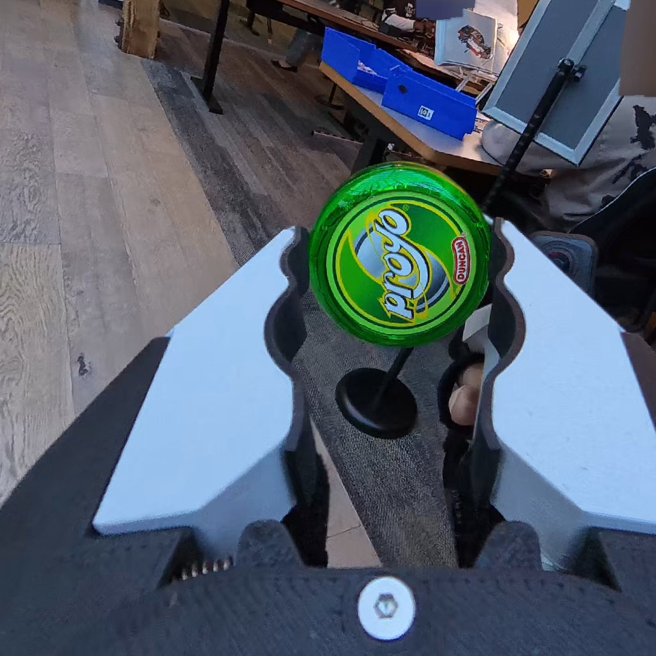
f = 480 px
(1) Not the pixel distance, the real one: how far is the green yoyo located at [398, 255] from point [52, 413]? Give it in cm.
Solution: 115.1 centimetres.
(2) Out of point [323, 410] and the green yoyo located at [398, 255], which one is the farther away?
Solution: Point [323, 410].
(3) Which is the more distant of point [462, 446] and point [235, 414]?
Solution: Point [462, 446].
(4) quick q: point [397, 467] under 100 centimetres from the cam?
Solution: Nope.
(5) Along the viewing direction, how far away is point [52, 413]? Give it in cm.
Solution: 112.5 centimetres.
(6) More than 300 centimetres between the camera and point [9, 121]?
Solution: Nope.
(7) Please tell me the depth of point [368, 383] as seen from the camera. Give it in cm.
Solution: 142.3 centimetres.
